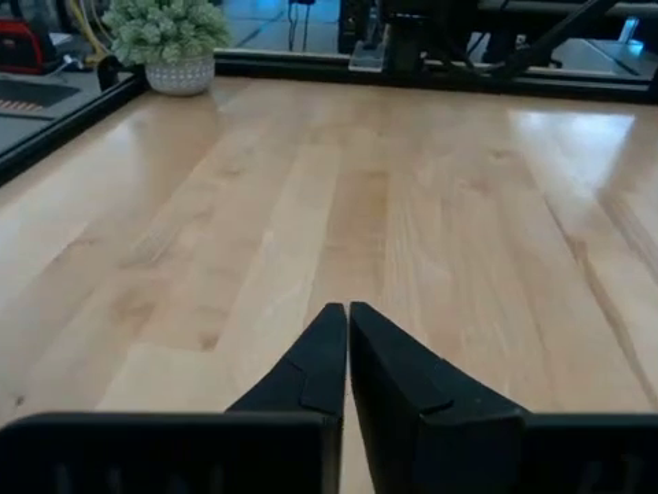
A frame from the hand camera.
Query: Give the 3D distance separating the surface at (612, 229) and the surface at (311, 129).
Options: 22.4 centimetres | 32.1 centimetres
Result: 32.1 centimetres
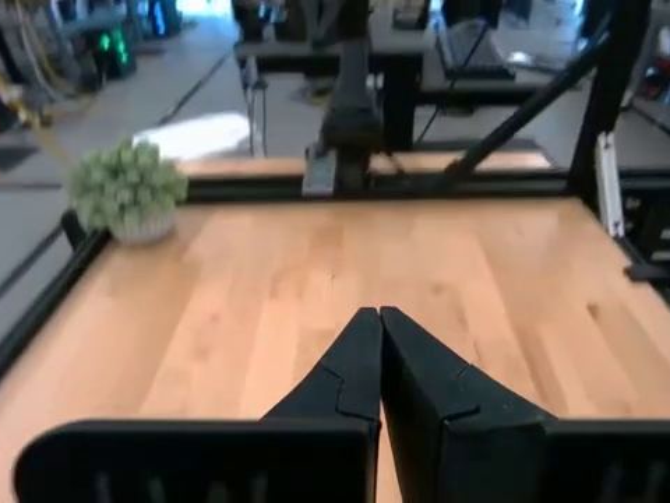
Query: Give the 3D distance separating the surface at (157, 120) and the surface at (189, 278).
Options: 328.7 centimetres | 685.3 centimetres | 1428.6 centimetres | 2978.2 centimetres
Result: 328.7 centimetres
